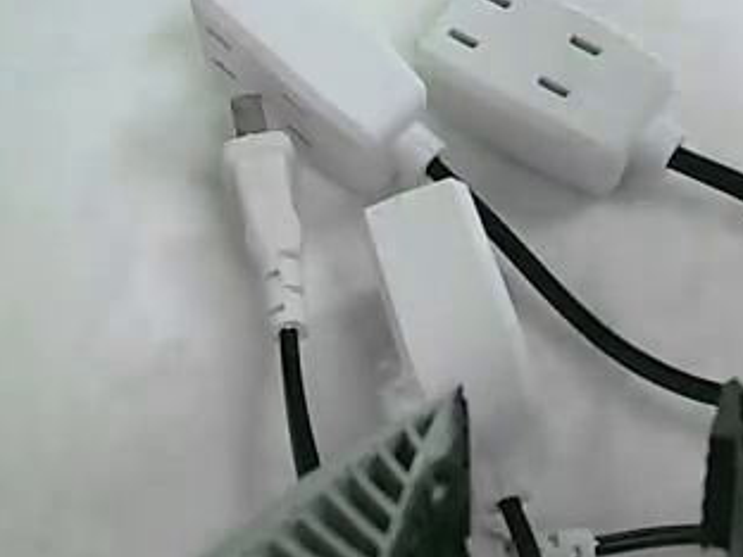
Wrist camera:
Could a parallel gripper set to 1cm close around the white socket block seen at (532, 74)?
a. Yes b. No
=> b
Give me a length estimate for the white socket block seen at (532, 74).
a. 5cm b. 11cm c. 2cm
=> a
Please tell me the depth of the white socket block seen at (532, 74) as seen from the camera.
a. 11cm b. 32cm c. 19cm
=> c
